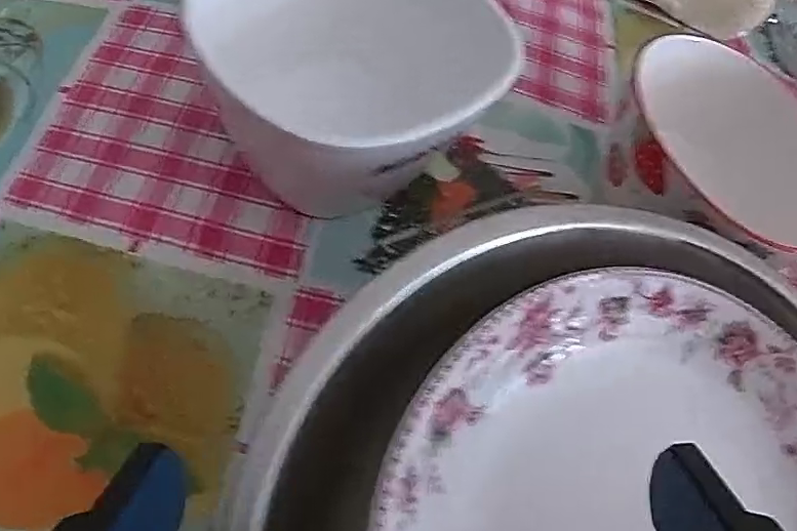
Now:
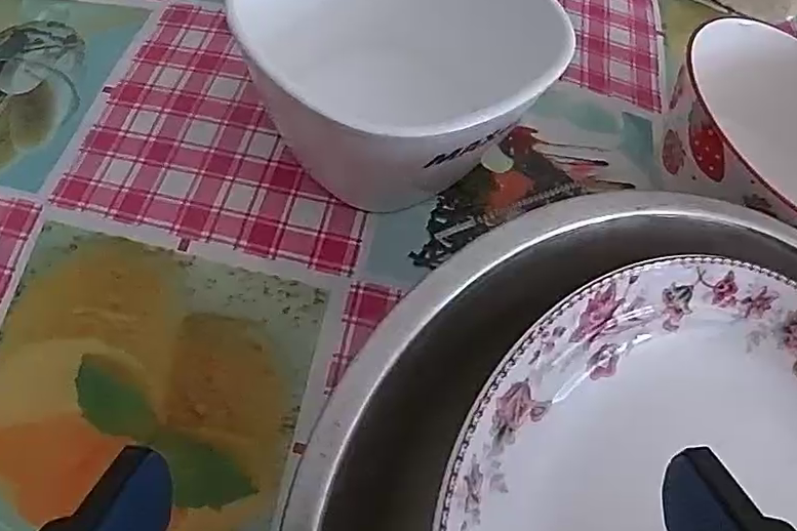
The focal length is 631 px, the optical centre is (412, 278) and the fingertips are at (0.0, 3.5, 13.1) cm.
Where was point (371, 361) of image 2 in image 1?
[313, 364]
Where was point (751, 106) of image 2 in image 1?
[696, 122]
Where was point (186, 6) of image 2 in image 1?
[143, 8]
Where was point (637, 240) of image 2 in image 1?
[575, 252]
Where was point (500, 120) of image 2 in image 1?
[446, 131]
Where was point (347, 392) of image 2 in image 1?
[289, 394]
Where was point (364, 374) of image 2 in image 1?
[306, 377]
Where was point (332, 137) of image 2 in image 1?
[281, 144]
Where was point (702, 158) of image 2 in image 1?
[644, 172]
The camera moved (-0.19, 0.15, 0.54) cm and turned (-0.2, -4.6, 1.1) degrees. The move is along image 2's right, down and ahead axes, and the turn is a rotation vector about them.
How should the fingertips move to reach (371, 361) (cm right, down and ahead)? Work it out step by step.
Same point in image 1: (313, 364)
Lens distortion: small
Corrected for the turn = (313, 364) rotated by (0.2, 4.6, -1.1) degrees = (366, 362)
Parallax in x = 366 - 371 = -5 px, too small to triangulate
Depth ≈ 13.9 cm
Right of the camera = (x - centre x) * depth / focal length = (371 - 412) * 13.9 / 631 = -0.9 cm
Down from the camera = (y - centre y) * depth / focal length = (361 - 278) * 13.9 / 631 = 1.8 cm
Offset = (right, down, depth) - fingertips = (-0.9, 1.8, 13.9) - (0.0, 3.5, 13.1) = (-0.9, -1.7, 0.8) cm
Between the fingers? maybe
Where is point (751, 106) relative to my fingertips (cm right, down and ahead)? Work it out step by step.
Same point in image 1: (696, 122)
Lens distortion: too large to triangulate
Depth ≈ 25.1 cm
Right of the camera ≈ 15.5 cm
Down from the camera ≈ -7.9 cm
Offset = (right, down, depth) - fingertips = (15.5, -7.9, 25.1) - (0.0, 3.5, 13.1) = (15.5, -11.4, 12.0) cm
Between the fingers? no
